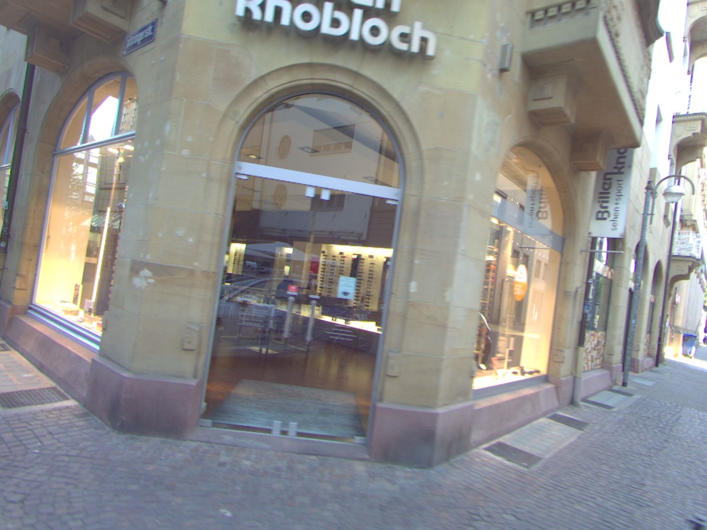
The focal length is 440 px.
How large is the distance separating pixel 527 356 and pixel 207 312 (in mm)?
5379

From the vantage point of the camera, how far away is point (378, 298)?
9655mm

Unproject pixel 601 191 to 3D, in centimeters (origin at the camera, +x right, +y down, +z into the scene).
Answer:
(395, -113, 678)

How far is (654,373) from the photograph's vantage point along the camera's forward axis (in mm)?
13631

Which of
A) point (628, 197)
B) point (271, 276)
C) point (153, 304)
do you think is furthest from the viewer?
point (271, 276)

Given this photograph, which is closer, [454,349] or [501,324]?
[454,349]

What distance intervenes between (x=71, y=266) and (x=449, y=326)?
5754mm

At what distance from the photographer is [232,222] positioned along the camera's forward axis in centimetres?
389

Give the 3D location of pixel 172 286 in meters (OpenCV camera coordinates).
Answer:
(-1.47, 0.17, 3.62)

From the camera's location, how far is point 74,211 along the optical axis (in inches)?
260

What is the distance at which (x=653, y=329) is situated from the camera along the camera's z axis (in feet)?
52.0

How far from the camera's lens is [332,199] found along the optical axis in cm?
403

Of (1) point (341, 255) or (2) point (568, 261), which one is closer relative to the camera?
(2) point (568, 261)

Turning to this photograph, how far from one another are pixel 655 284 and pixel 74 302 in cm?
1804

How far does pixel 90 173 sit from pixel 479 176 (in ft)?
18.9

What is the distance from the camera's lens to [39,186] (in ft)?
20.5

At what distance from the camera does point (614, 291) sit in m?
9.76

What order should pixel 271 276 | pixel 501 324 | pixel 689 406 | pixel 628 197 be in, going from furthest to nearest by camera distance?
pixel 271 276 → pixel 689 406 → pixel 628 197 → pixel 501 324

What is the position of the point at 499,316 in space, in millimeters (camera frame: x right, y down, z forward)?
(1969, 667, 5757)

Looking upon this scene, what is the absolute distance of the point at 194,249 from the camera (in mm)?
3643

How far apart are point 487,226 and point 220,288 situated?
8.25 feet

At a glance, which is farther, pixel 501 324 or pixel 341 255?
pixel 341 255

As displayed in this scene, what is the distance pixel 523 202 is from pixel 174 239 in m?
5.97
